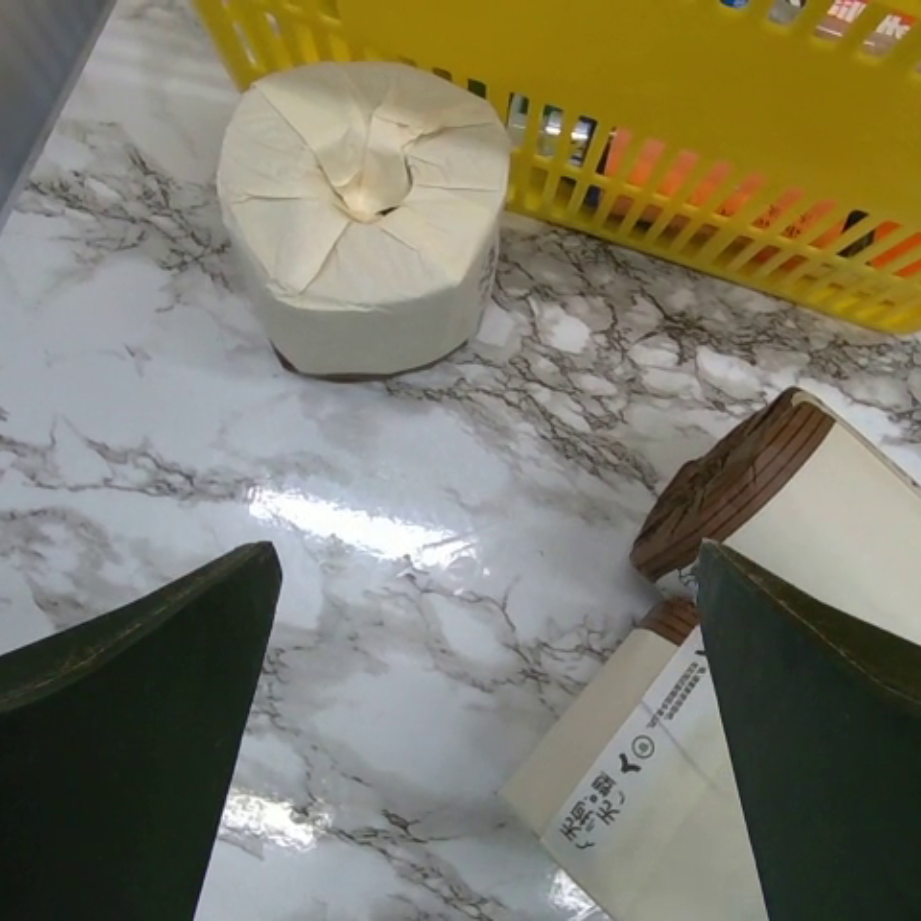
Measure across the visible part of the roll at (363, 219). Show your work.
Physical size ≈ 10.3 cm
Endpoints: (225, 219), (497, 219)
Apparent size = 497 - 225 = 272 px
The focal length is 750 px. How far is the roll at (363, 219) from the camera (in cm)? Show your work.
Distance from the camera = focal length * physical size / apparent size = 750 * 10.3 / 272 = 28.4 cm
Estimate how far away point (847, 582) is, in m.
0.28
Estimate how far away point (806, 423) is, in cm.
29.1
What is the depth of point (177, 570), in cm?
35.6
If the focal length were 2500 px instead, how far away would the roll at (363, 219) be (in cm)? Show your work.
Distance from the camera = focal length * physical size / apparent size = 2500 * 10.3 / 272 = 94.7 cm
